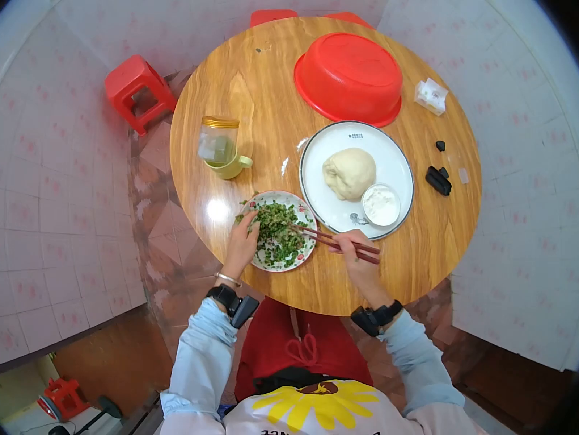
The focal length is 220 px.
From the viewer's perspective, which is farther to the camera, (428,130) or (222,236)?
(428,130)

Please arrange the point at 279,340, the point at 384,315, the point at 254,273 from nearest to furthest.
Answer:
the point at 384,315, the point at 279,340, the point at 254,273

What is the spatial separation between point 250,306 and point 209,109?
587mm

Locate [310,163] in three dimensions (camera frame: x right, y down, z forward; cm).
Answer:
(5.8, -14.6, 59.0)

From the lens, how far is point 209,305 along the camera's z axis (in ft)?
1.172

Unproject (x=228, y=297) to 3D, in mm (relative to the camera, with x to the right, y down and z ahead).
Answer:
(-111, 149, 382)

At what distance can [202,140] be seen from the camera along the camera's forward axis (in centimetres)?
42.6

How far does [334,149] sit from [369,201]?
185mm

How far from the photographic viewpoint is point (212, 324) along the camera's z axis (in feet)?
1.094

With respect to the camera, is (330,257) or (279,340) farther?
(330,257)

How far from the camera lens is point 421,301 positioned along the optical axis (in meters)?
1.442

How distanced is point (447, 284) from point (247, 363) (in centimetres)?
170.5

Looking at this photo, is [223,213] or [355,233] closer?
[355,233]

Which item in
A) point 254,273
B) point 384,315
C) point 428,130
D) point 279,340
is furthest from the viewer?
point 428,130

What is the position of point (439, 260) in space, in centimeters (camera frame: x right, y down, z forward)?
(50.3, 13.9, 60.8)

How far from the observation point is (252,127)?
2.016ft

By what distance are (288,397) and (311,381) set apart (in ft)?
0.347

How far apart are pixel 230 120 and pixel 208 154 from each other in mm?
87

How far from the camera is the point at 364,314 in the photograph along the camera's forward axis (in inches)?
15.29

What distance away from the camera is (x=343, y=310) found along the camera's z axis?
568 millimetres

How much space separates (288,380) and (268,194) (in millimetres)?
429

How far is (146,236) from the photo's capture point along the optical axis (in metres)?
1.270

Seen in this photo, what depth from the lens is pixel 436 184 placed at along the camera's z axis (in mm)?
628
